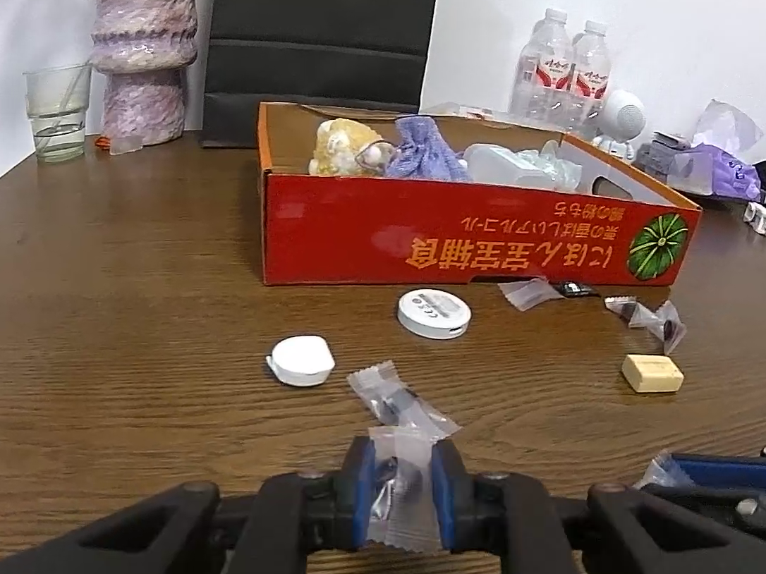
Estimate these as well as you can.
- To move the view from the white round disc over to the purple vase, should the frame pan right or left?
- Left.
- If the purple vase were pushed sideways toward the image's nearest edge, would it go left or right?
- Left.
- Suppose a tracker confused the two and placed the yellow block at (653,374) at the white round disc's location. In the image, is its error toward the right or left?
- Left.
